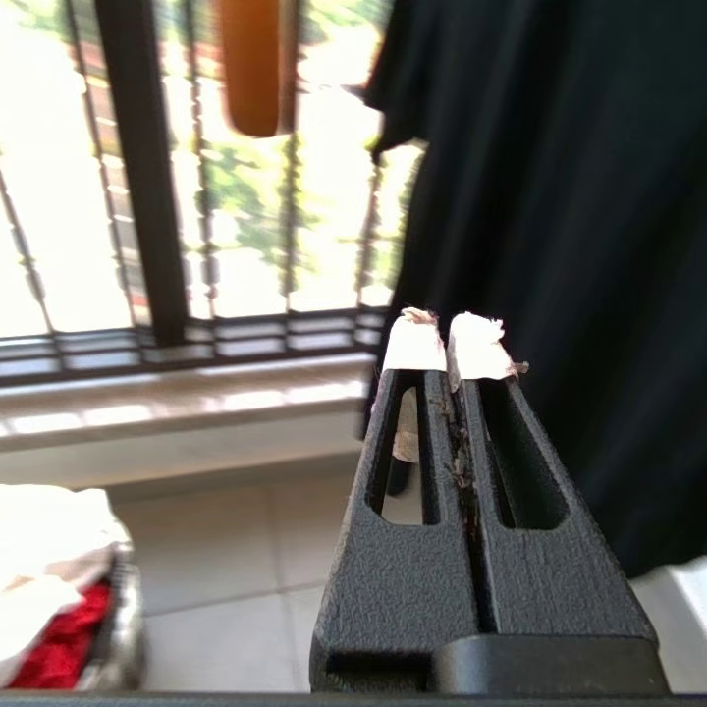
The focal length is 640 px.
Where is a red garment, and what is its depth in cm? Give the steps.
Pixel: (53, 666)
Endpoints: (45, 627), (87, 652)
Size in the image = √((87 − 45)² + (652 − 627)²) = 49 px
Actual size ≈ 6.4 cm
Depth = focal length × actual size ÷ size in the image = 640 × 6.4 ÷ 49 = 83.6 cm
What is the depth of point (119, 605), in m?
0.874
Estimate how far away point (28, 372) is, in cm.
110.6
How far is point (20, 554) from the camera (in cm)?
80.8
